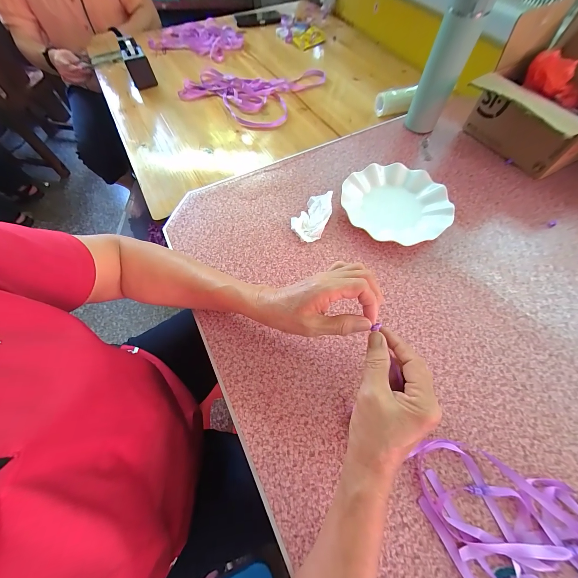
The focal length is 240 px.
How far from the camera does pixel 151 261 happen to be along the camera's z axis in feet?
1.037

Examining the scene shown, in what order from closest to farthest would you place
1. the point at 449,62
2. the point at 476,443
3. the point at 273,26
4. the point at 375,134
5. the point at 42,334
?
1. the point at 42,334
2. the point at 476,443
3. the point at 449,62
4. the point at 375,134
5. the point at 273,26

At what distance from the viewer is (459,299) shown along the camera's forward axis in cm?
36.7

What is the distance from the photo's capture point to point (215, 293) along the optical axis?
0.301 meters

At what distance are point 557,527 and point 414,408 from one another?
0.226 meters

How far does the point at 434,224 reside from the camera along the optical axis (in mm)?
408

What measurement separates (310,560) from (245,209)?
46.9cm

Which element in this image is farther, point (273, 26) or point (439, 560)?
point (273, 26)

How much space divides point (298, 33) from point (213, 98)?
1.339 ft

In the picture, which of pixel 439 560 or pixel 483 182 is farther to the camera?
pixel 483 182

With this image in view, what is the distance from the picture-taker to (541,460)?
279 millimetres

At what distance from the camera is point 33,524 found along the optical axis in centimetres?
14.6

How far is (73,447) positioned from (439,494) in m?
0.351

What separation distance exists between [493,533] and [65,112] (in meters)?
2.671

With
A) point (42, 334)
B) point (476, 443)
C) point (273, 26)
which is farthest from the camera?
point (273, 26)

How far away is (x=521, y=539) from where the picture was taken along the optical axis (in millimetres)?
248

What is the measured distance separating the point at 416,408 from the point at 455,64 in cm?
57.7

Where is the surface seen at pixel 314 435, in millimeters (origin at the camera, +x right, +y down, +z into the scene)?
(31, 176, 295)

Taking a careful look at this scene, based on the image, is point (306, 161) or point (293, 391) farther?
point (306, 161)

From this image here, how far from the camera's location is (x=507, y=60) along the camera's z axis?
441 mm

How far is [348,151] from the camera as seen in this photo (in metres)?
0.526

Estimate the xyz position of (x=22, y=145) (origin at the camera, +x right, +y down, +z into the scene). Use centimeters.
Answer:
(-172.3, -92.7, 158.2)

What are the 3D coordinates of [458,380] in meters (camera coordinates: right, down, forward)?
(0.220, 0.119, 0.319)
